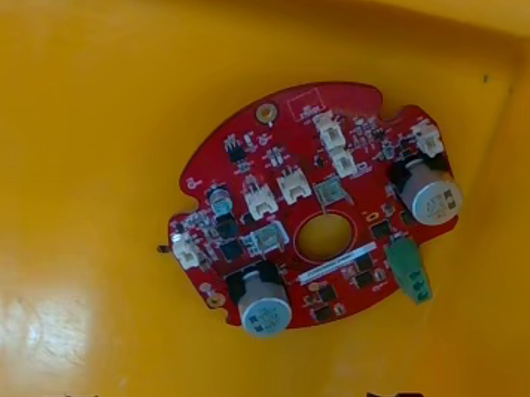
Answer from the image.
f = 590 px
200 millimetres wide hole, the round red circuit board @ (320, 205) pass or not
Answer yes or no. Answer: yes
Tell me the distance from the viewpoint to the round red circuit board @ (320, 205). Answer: It's roughly 0.184 metres from the lens.
